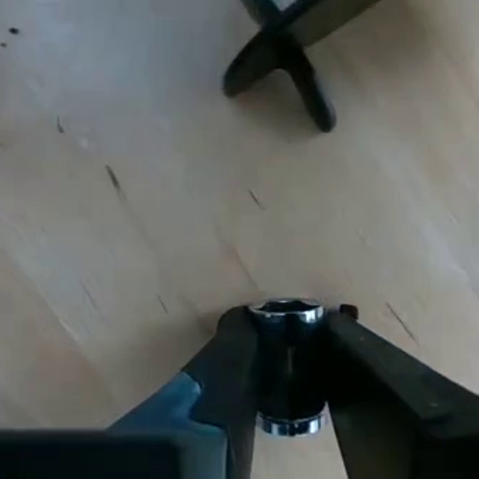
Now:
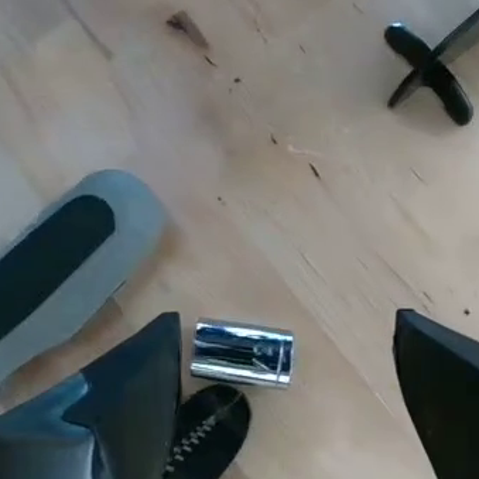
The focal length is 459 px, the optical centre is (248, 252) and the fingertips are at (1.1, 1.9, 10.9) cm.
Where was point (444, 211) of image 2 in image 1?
[278, 240]
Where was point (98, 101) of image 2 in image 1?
out of view
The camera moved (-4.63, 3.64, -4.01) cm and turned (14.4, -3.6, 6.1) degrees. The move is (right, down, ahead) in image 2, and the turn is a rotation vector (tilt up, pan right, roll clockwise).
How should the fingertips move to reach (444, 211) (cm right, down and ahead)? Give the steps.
In image 1: (278, 240)
Lens distortion: small
With the camera's turn undone = (278, 240) rotated by (-14.4, 3.6, -6.1) degrees = (313, 352)
Shift in y = 352 − 211 = 141 px
Pixels from centre = 352 − 252 = 100 px
Depth = (focal length × move down − pixels from centre × move ahead) ÷ shift = (459 × 3.64 − 100 × (-4.01)) ÷ 141 = (1670.76 − (-401)) ÷ 141 = 2071.76 ÷ 141 = 14.7 cm
Right of the camera = (x − centre x) × depth ÷ focal length = (444 − 248) × 14.7 ÷ 459 = 6.3 cm
Down from the camera = (y − centre y) × depth ÷ focal length = (211 − 252) × 14.7 ÷ 459 = -1.3 cm
From the fingertips = (right, down, depth) − fingertips = (6.3, -1.3, 14.7) − (1.1, 1.9, 10.9) = (5.2, -3.2, 3.8) cm
Between the fingers? no
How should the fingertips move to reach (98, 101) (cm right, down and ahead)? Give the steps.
In image 1: out of view, so can't triangulate
Depth by eye ≈ 14.6 cm
Right of the camera = (x − centre x) × depth ÷ focal length = (98 − 248) × 14.6 ÷ 459 = -4.8 cm
Down from the camera = (y − centre y) × depth ÷ focal length = (101 − 252) × 14.6 ÷ 459 = -4.8 cm
From the fingertips = (right, down, depth) − fingertips = (-4.8, -4.8, 14.6) − (1.1, 1.9, 10.9) = (-5.9, -6.7, 3.7) cm
Between the fingers? no
